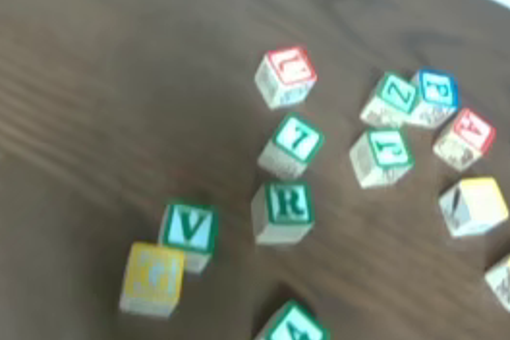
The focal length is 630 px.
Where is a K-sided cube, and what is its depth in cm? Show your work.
Location: (286, 78)
Edges: (255, 84), (314, 71)
Apparent span = sqrt((314 - 255)^2 + (84 - 71)^2) = 60 px
Physical span ≈ 4.4 cm
Distance = focal length * physical span / apparent span = 630 * 4.4 / 60 = 46.2 cm
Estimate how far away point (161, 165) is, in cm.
41.3
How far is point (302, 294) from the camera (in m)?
0.393
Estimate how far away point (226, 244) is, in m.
0.396
